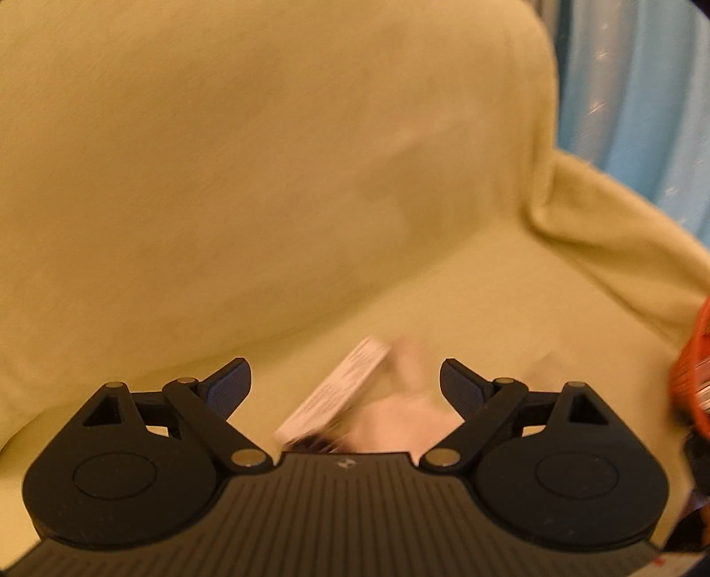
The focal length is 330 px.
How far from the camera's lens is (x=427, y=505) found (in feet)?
0.159

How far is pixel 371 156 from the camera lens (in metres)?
0.257

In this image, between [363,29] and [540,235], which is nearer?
[363,29]

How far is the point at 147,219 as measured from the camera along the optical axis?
177 mm

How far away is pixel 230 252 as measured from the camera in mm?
227

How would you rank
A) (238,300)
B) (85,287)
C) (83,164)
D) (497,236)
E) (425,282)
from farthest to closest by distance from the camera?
1. (497,236)
2. (425,282)
3. (238,300)
4. (85,287)
5. (83,164)

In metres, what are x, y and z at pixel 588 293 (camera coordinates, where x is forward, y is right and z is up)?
(0.421, 0.371, -0.013)

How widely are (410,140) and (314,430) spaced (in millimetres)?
252

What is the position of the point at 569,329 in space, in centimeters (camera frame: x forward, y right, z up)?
(36.4, 28.7, -5.8)

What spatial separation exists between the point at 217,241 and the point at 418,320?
23.4 cm

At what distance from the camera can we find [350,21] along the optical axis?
180 millimetres

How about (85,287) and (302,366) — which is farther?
(302,366)

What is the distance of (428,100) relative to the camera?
26.1cm

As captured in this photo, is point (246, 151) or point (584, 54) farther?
point (584, 54)

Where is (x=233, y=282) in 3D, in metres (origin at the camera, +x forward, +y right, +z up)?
(0.243, -0.089, 0.002)

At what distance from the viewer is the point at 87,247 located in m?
0.160

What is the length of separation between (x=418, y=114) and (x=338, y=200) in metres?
0.109

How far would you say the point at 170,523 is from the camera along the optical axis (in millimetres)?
40

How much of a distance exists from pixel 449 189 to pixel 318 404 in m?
0.272

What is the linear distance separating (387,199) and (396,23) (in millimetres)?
161

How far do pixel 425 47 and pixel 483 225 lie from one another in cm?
30.7

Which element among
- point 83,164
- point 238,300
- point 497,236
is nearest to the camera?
point 83,164

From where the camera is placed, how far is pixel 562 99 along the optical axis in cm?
50.8
